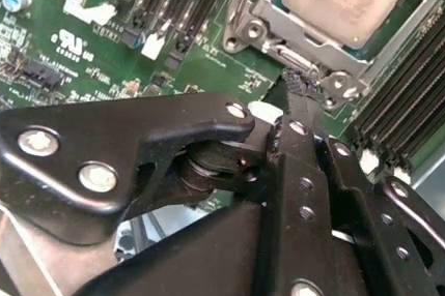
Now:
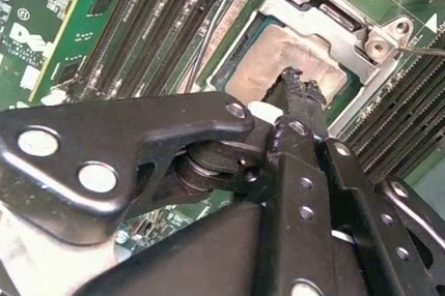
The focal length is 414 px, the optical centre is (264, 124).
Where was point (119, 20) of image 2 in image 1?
out of view
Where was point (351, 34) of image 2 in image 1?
out of view
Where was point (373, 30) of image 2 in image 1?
out of view
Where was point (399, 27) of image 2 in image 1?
out of view
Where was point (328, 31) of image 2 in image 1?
out of view
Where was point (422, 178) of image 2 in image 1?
out of view
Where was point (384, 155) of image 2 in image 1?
out of view
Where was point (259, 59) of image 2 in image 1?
out of view
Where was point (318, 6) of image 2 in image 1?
out of view
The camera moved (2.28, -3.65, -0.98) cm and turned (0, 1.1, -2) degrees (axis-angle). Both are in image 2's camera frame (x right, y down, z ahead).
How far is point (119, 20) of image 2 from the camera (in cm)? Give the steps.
Match in image 1: out of view, so can't triangulate
Depth by eye ≈ 17.3 cm
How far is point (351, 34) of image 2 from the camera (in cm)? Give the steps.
Match in image 1: out of view, so can't triangulate
Depth by eye ≈ 17.2 cm
